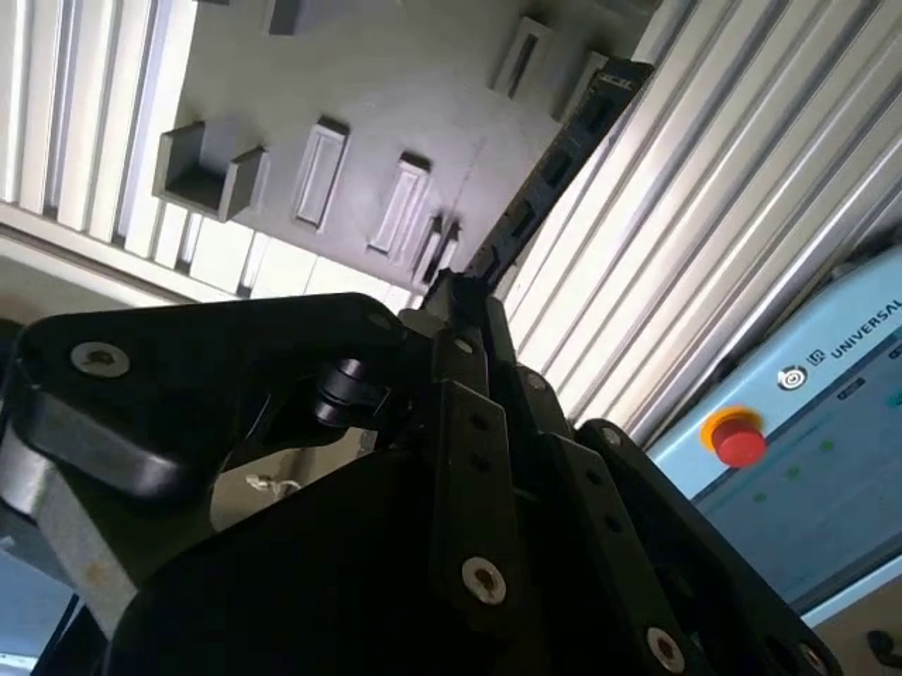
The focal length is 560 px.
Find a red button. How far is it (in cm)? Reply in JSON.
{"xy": [737, 440], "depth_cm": 33.5}
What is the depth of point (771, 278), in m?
0.339
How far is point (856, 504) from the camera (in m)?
0.387
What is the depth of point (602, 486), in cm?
8.9
